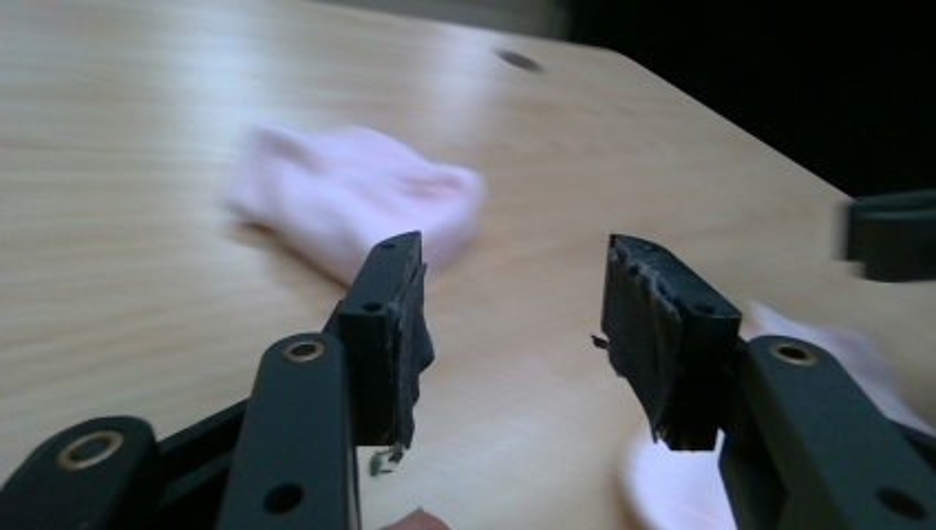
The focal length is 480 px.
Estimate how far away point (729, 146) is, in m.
0.492
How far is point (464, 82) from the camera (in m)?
0.384
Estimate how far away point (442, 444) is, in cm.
14.4
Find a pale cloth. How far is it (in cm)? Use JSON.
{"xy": [338, 188], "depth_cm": 18.8}
